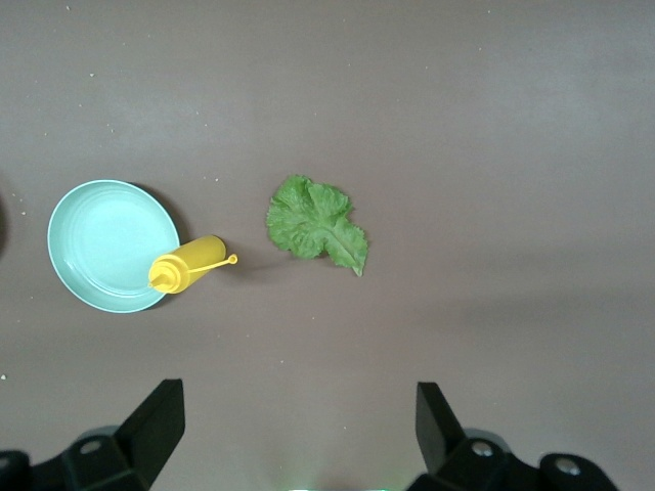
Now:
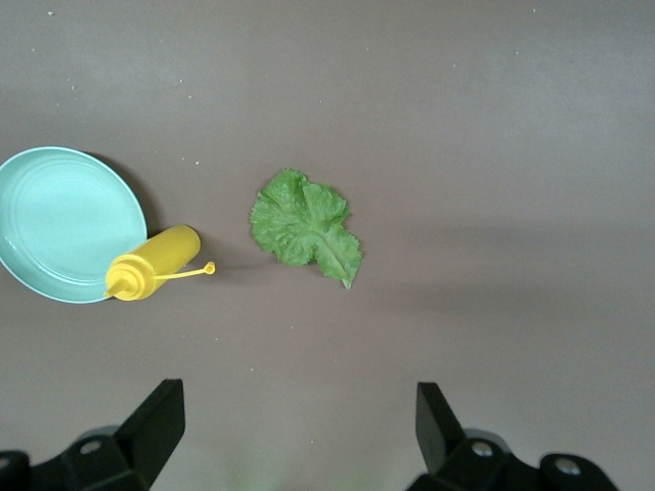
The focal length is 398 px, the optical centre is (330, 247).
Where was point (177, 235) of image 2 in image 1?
[205, 242]
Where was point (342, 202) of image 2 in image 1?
[344, 197]
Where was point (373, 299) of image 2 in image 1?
[383, 283]
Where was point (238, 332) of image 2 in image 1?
[267, 327]
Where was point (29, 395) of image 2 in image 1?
[91, 403]
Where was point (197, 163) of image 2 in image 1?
[216, 180]
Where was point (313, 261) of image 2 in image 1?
[324, 252]
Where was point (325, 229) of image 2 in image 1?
[332, 224]
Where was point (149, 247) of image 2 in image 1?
[183, 249]
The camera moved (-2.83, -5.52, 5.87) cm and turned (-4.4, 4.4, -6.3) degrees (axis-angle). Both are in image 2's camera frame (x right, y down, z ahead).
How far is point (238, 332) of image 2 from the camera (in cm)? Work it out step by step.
Match in image 1: (267, 327)
Lens distortion: small
Corrected for the turn = (267, 327) rotated by (4.4, -4.4, 6.3) degrees = (229, 288)
Disparity in y = 288 − 332 = -44 px
Pixels from centre = 288 − 247 = 41 px
Depth = (focal length × move down − pixels from centre × move ahead) ÷ disparity = (398 × (-5.52) − 41 × 5.87) ÷ (-44) = (-2196.96 − 240.67) ÷ (-44) = -2437.63 ÷ (-44) = 55.4 cm
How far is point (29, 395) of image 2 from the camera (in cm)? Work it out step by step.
Match in image 1: (91, 403)
Lens distortion: small
Corrected for the turn = (91, 403) rotated by (4.4, -4.4, 6.3) degrees = (39, 347)
Disparity in y = 347 − 395 = -48 px
Pixels from centre = 347 − 247 = 100 px
Depth = (focal length × move down − pixels from centre × move ahead) ÷ disparity = (398 × (-5.52) − 100 × 5.87) ÷ (-48) = (-2196.96 − 587) ÷ (-48) = -2783.96 ÷ (-48) = 58.0 cm
